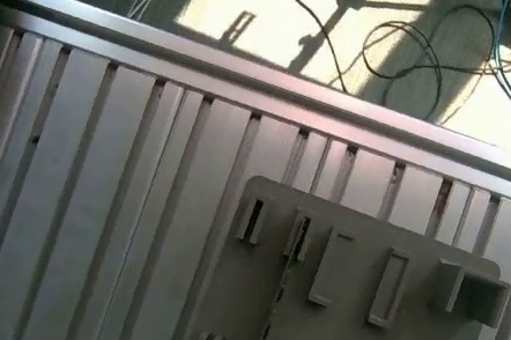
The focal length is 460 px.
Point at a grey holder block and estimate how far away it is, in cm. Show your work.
Pixel: (473, 295)
Endpoints: (435, 283), (504, 305)
Span in the image = sqrt((504 - 435)**2 + (305 - 283)**2) = 72 px
Physical span ~ 4.9 cm
Distance from the camera = focal length * physical span / span in the image = 460 * 4.9 / 72 = 31.3 cm
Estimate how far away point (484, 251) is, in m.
0.356
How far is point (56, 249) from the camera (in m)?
0.354
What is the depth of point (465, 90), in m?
1.196
